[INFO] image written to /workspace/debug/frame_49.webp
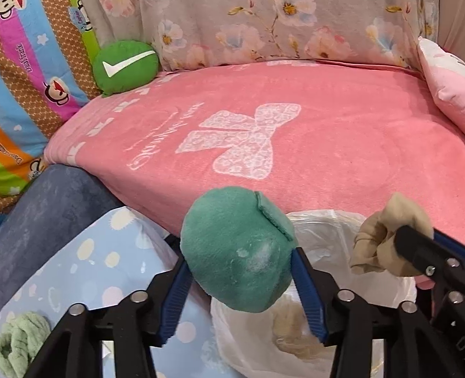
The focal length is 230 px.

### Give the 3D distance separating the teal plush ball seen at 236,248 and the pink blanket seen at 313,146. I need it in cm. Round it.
35 cm.

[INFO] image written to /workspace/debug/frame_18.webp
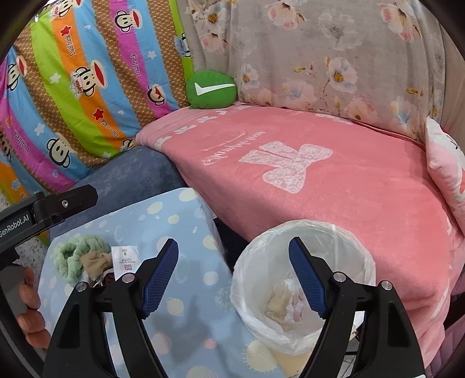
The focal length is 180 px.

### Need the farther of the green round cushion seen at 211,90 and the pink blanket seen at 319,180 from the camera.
The green round cushion.

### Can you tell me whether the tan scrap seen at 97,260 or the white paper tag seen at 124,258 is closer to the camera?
The tan scrap.

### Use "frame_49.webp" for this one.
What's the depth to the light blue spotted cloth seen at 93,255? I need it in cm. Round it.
37 cm.

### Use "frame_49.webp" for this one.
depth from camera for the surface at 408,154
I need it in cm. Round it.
33 cm.

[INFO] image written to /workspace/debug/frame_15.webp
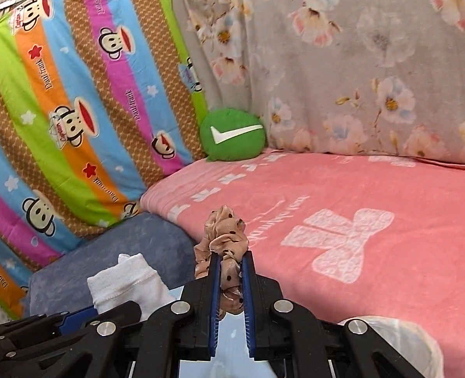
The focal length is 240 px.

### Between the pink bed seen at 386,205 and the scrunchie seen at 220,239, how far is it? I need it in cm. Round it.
62 cm.

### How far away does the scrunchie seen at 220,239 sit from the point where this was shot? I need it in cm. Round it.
13 cm.

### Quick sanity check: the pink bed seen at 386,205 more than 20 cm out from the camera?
Yes.

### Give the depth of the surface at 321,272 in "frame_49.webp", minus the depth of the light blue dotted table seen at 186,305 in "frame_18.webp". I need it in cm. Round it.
-18 cm.

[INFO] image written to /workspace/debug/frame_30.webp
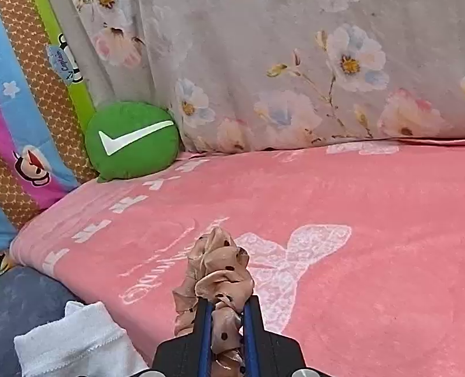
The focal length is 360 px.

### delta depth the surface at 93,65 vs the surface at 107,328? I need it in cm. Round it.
109 cm.

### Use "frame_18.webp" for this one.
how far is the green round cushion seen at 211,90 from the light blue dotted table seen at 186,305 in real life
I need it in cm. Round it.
120 cm.

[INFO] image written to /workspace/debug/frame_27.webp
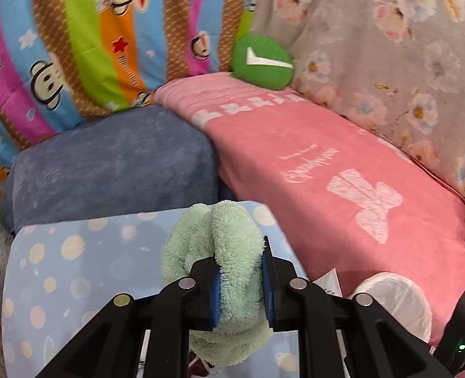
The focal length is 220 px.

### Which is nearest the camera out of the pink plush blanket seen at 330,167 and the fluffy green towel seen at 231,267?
The fluffy green towel.

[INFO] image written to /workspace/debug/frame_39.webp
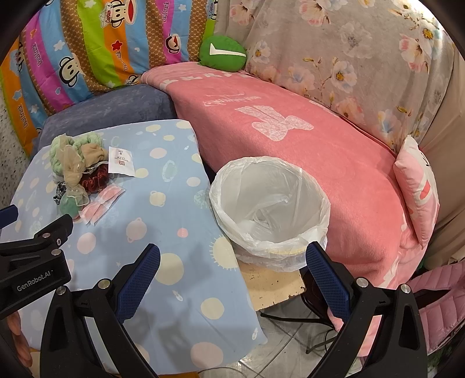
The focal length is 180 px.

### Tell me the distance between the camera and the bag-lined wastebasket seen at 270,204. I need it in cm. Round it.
53 cm.

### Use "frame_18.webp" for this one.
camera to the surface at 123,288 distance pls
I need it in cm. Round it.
6 cm.

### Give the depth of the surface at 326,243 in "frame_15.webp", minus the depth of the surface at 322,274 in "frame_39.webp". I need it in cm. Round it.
43 cm.

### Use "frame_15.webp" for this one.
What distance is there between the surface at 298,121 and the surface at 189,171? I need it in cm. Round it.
59 cm.

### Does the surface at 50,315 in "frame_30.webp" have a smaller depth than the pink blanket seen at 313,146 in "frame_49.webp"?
No.

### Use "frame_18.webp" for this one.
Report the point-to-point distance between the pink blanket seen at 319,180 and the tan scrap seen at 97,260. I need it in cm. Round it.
55 cm.

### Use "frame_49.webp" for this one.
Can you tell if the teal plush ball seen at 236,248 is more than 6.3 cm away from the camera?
Yes.

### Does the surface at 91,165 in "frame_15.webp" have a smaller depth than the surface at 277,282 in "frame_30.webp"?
No.

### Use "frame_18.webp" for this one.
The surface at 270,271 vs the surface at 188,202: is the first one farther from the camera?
No.

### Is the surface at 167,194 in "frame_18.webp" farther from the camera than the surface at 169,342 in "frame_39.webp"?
Yes.

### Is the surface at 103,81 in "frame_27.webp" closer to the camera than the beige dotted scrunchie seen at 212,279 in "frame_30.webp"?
No.

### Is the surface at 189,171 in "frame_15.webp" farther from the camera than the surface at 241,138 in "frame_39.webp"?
Yes.

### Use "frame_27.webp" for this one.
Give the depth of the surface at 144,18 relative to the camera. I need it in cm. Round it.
56 cm.

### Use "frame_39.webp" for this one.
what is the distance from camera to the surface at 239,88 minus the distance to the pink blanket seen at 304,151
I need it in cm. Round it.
30 cm.

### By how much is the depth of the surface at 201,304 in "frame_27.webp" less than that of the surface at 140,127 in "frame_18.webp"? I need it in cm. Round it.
91 cm.

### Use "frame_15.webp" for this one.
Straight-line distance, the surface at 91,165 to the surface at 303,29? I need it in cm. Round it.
105 cm.

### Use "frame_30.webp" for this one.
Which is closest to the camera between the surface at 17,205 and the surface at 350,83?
The surface at 350,83.

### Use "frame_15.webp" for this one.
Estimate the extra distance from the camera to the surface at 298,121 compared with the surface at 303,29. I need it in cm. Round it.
29 cm.

